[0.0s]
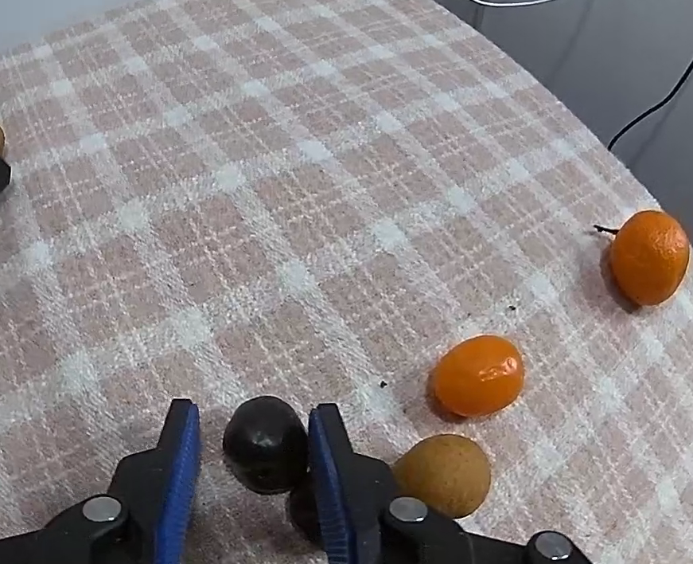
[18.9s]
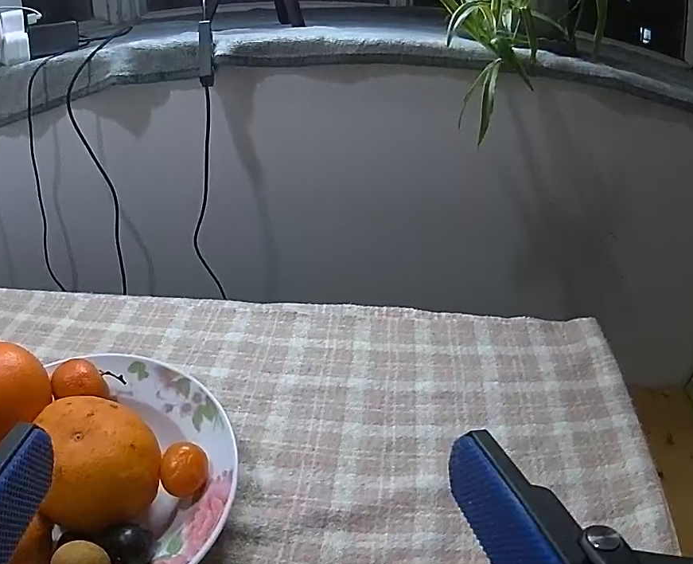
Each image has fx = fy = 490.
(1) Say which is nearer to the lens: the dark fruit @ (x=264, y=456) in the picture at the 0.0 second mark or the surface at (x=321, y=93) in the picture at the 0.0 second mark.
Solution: the dark fruit @ (x=264, y=456) in the picture at the 0.0 second mark
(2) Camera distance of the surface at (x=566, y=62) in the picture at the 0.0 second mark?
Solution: 405 mm
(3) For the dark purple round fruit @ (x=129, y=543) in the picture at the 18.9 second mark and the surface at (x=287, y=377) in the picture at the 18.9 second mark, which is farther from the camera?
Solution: the surface at (x=287, y=377) in the picture at the 18.9 second mark
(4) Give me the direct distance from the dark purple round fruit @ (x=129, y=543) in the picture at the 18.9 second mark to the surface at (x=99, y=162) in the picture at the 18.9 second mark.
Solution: 465 mm
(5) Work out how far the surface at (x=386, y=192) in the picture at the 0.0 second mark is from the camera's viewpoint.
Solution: 191 mm
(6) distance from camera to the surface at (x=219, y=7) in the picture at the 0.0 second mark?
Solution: 247 mm
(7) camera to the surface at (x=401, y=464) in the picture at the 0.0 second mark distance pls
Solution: 128 mm
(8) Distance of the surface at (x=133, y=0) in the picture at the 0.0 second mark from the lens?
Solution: 245 mm
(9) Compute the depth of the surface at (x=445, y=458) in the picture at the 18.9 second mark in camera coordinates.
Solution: 277 mm
